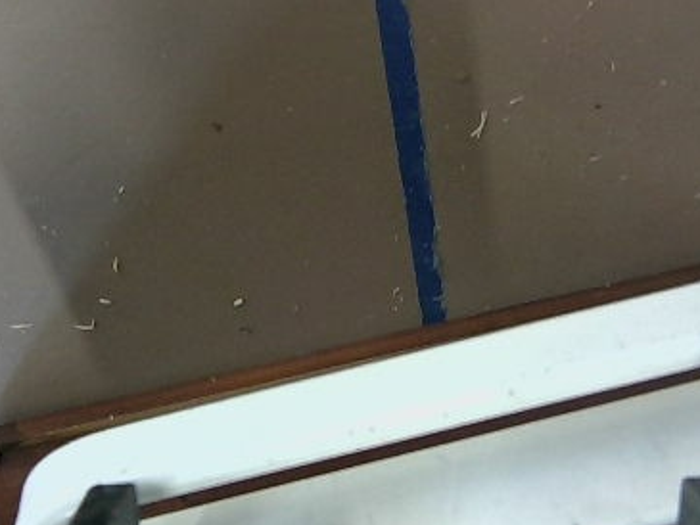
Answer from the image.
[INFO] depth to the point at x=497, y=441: 8.7 inches
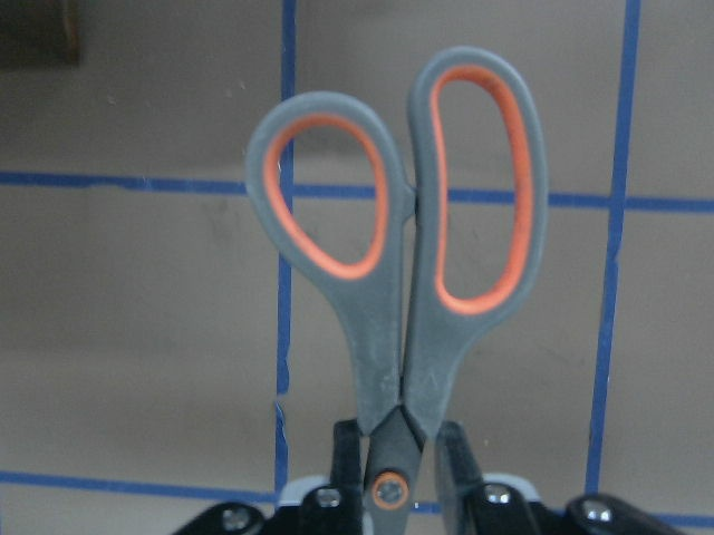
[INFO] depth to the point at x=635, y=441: 15.3 inches
